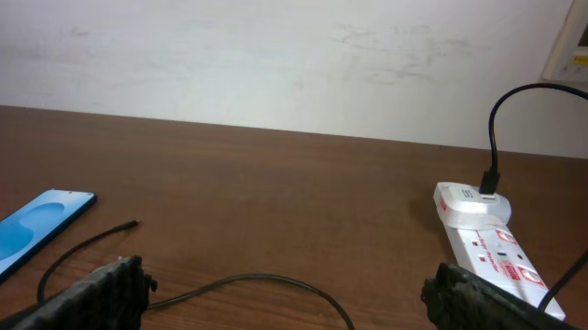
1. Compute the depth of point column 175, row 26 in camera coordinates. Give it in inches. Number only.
22.5
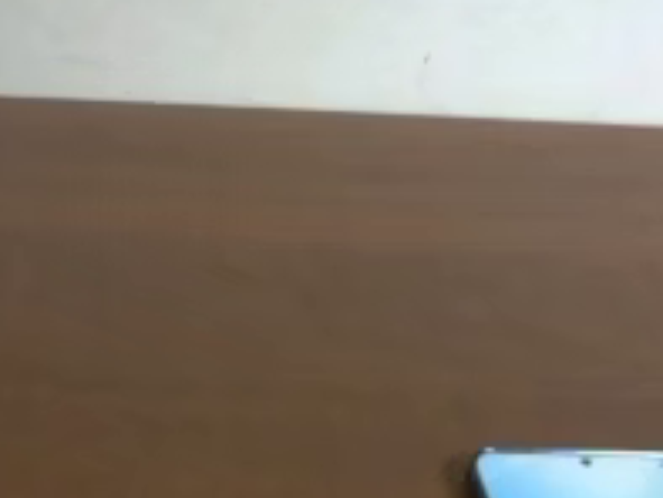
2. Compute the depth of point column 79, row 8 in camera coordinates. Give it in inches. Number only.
23.3
